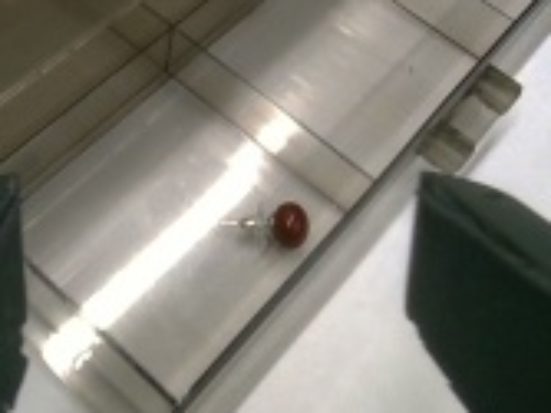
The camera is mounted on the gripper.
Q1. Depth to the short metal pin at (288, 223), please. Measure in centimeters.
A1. Approximately 17.9 cm.

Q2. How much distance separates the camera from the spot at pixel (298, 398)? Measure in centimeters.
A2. Approximately 16.2 cm.

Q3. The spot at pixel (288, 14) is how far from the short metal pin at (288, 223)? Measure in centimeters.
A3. Approximately 7.4 cm.

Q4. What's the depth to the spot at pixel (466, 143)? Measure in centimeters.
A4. Approximately 18.3 cm.

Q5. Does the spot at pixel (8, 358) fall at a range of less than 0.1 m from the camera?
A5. Yes.

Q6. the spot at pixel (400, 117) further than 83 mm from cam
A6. Yes.

